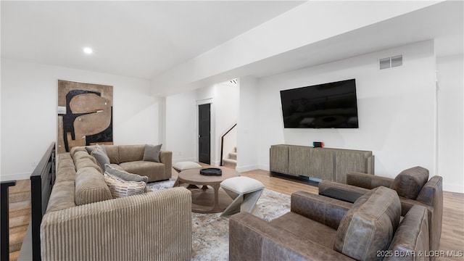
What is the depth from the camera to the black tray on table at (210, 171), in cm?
322.4
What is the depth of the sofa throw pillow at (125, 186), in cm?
171.4
